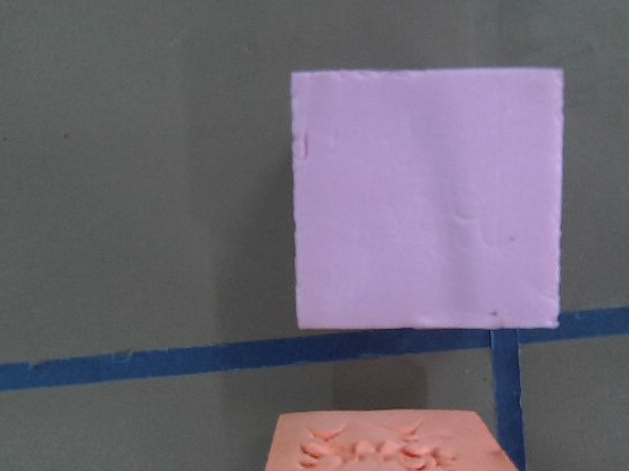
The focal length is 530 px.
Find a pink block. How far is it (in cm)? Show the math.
Location: (430, 170)
Edge pixels: (295, 198), (560, 198)
Size in the image = 560 - 295 = 265 px
True size ≈ 6.1 cm
Distance from the camera = focal length × true size / size in the image = 530 × 6.1 / 265 = 12.2 cm
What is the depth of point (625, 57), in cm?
17.7
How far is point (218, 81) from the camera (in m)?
0.175
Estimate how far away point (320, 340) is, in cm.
18.4
